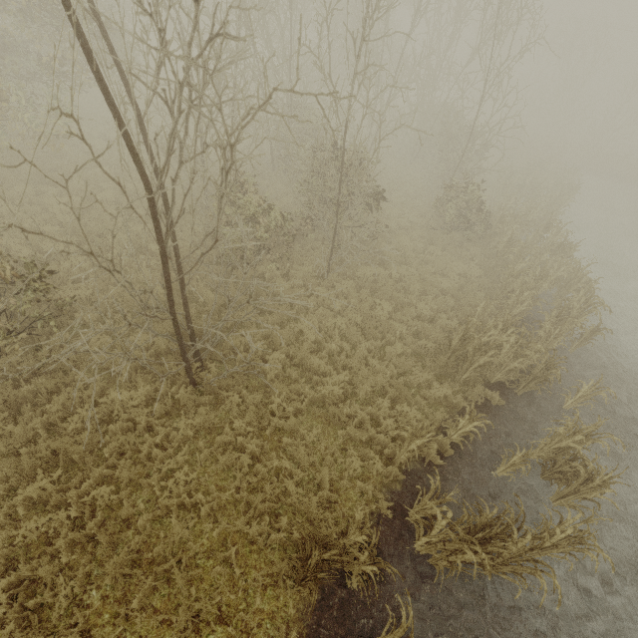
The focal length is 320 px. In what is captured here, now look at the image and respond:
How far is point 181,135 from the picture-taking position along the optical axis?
18391 millimetres

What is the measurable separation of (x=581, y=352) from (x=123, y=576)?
45.3ft

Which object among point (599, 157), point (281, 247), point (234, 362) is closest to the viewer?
point (234, 362)

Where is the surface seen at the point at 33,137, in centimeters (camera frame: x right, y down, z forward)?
(-1092, -696, 1220)

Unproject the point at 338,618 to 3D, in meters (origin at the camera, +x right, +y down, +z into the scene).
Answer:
(0.31, 4.75, 5.06)

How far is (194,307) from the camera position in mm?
8555

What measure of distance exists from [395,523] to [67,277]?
10.2 meters

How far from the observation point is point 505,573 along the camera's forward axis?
5938 millimetres

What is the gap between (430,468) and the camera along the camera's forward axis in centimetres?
708

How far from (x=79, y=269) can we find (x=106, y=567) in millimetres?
7859

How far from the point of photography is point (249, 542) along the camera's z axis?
5.55 m

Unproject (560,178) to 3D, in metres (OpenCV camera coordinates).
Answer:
(17.33, -10.04, 22.88)

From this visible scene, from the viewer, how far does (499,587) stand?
5.77 metres

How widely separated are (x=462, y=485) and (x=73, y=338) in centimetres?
975

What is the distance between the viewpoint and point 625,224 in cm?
2216

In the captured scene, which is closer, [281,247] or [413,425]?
[413,425]

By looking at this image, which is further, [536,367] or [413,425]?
[536,367]

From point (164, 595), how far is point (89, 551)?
1420 mm

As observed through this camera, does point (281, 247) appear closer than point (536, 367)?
No

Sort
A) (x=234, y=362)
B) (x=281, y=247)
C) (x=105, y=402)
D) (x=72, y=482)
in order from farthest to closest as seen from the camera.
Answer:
(x=281, y=247) > (x=234, y=362) > (x=105, y=402) > (x=72, y=482)

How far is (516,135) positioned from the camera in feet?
102

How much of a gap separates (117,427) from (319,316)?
5.56m

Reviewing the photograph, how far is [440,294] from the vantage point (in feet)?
37.9
